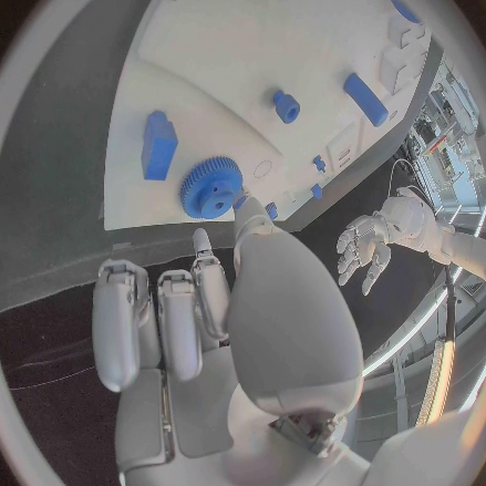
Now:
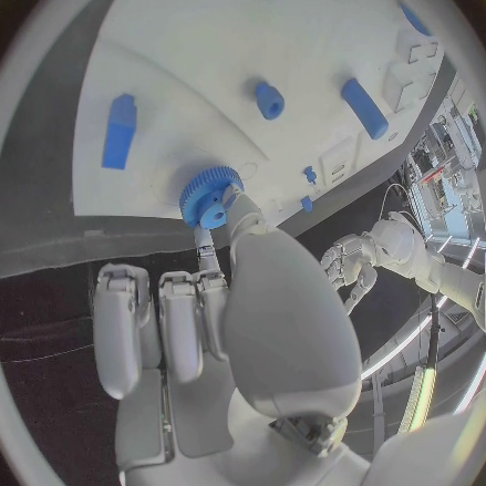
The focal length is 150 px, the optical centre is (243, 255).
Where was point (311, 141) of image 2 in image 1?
[319, 133]
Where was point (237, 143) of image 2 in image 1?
[255, 145]
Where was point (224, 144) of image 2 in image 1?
[244, 147]
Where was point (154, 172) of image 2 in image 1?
[182, 180]
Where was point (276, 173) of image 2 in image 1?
[289, 167]
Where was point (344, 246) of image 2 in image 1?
[357, 228]
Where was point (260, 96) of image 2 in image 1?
[279, 104]
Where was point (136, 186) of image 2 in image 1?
[165, 195]
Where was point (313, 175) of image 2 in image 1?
[322, 164]
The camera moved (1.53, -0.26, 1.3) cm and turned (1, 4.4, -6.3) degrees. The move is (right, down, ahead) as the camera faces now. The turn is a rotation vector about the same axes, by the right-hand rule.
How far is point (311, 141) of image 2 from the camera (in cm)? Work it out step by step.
Same point in image 1: (319, 133)
Lens distortion: too large to triangulate
Depth ≈ 13.4 cm
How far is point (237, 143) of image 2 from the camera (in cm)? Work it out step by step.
Same point in image 1: (255, 145)
Lens distortion: too large to triangulate
Depth ≈ 11.1 cm
